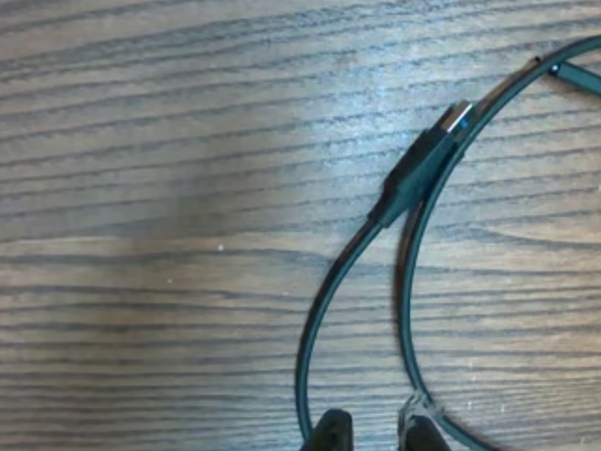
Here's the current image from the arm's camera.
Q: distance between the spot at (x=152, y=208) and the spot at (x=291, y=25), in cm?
7.5cm

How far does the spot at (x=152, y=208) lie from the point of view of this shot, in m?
0.206m

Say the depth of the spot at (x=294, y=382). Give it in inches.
8.3in

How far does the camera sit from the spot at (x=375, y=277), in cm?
21.0cm

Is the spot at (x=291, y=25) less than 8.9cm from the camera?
no

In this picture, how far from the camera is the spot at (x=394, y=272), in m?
0.210m

